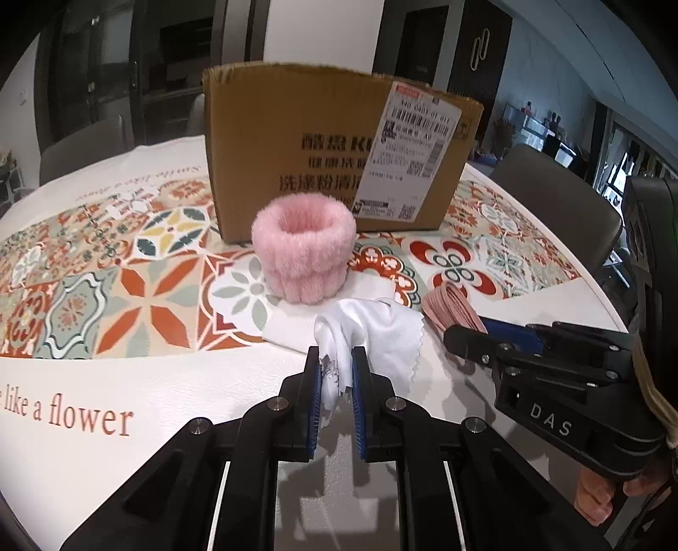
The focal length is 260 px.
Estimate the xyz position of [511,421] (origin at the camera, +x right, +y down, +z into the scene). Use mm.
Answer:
(119, 90, 130)

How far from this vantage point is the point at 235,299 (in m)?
0.17

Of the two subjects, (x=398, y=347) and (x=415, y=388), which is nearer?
(x=398, y=347)

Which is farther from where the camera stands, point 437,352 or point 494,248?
point 494,248

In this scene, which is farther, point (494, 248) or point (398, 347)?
point (494, 248)

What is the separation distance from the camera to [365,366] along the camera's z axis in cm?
10.0

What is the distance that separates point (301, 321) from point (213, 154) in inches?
5.19

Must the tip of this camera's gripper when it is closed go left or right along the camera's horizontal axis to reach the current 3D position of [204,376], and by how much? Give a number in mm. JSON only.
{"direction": "left", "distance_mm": 77}

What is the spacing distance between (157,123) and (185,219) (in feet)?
10.85

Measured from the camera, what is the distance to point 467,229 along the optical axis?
29.3cm

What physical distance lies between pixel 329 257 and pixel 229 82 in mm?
133

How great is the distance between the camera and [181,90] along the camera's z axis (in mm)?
1938

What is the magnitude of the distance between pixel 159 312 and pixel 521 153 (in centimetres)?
74.2

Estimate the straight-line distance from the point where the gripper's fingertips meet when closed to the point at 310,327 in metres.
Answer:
0.04

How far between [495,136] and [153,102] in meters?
3.93

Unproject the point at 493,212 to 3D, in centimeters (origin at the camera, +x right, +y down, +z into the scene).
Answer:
(25.7, -12.4, 35.5)

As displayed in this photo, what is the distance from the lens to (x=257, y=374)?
0.14 meters

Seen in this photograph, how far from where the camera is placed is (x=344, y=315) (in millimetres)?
126

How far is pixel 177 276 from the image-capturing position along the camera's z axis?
182 mm

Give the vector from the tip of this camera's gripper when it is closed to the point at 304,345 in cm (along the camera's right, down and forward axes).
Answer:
(-1.9, 0.0, 2.5)

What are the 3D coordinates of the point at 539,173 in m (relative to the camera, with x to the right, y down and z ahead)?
(0.466, -0.264, 0.417)

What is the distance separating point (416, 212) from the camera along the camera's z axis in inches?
9.61

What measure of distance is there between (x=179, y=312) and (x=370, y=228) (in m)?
0.18

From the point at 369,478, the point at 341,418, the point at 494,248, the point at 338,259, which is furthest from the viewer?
the point at 494,248

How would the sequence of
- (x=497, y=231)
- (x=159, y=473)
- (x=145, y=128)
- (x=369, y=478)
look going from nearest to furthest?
(x=159, y=473) → (x=369, y=478) → (x=497, y=231) → (x=145, y=128)

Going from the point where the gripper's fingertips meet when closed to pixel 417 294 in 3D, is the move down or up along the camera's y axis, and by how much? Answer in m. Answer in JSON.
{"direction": "up", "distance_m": 0.030}

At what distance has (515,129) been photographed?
1.88m
